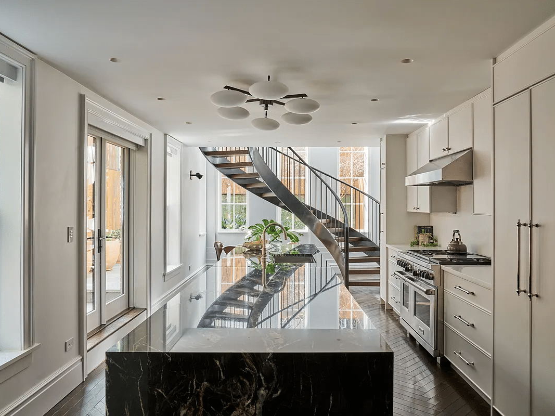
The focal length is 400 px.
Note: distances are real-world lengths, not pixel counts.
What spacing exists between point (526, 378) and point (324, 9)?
91.0 inches

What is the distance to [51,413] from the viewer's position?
276cm

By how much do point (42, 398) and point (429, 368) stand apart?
3025 mm

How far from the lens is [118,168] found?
181 inches

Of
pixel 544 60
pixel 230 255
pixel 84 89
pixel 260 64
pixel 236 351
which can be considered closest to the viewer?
pixel 236 351

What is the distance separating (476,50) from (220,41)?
1607mm

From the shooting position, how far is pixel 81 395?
10.0 ft

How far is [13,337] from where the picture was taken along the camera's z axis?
254 centimetres

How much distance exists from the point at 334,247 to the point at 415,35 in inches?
194

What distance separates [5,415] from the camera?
238 centimetres

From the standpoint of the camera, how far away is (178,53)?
2651mm

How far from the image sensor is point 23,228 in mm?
2563

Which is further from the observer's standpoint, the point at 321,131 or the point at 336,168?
the point at 336,168

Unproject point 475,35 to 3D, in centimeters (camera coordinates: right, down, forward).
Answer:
(114, -100, 235)

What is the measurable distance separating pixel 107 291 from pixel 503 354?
3725mm

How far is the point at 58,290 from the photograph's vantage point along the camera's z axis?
299 cm

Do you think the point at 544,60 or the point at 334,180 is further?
the point at 334,180

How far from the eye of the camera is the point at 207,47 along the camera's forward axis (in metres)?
2.55

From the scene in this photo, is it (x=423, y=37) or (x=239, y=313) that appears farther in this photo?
(x=423, y=37)

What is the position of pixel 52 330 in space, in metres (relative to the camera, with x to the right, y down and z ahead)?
(-1.61, 0.88, 2.89)

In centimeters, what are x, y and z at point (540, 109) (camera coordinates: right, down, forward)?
(143, -53, 220)

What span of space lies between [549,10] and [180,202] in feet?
18.2

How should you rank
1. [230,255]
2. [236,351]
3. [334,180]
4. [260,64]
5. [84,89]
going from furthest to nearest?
[334,180], [230,255], [84,89], [260,64], [236,351]
